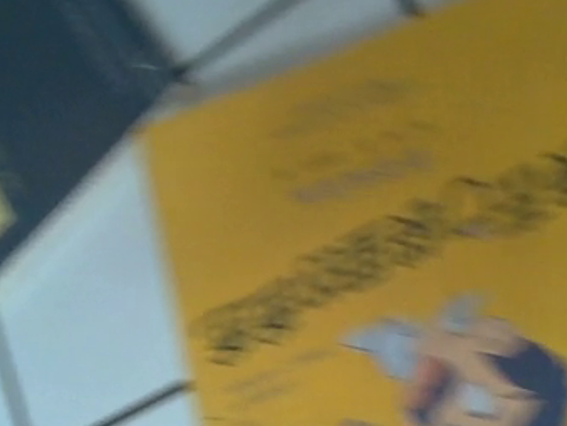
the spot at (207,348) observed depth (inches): 8.0
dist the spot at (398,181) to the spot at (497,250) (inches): 1.3
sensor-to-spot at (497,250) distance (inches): 6.7
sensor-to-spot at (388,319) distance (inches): 7.1
